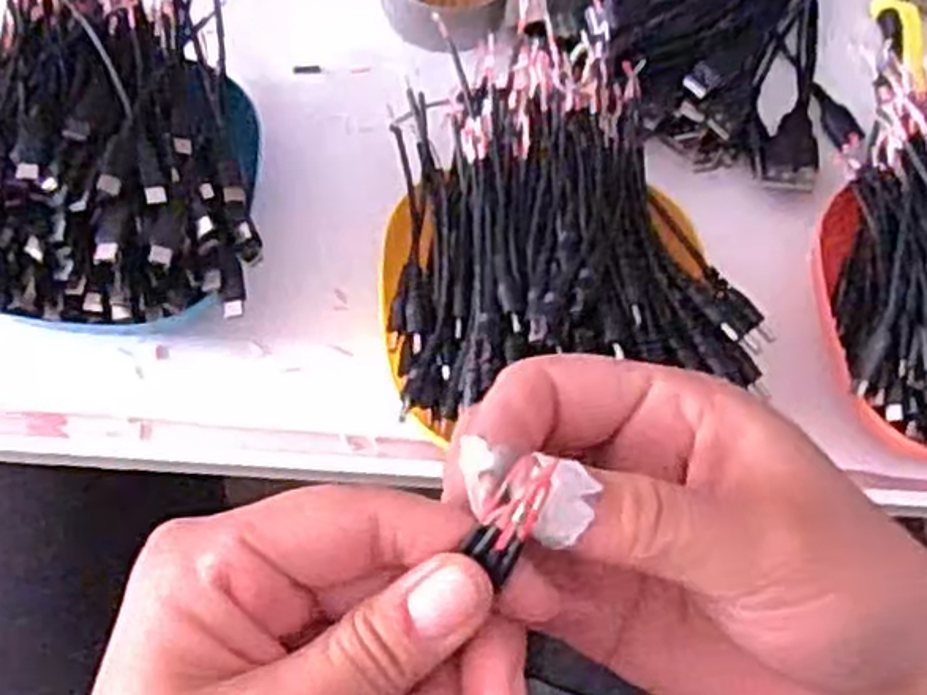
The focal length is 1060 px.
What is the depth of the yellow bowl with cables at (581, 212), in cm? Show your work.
Edge pixels: (606, 26), (441, 439)
True size ≈ 18.6 cm
Size in pixels = √((606 − 441)² + (439 − 26)²) = 445 px
Distance = focal length × true size / size in pixels = 1060 × 18.6 / 445 = 44.3 cm
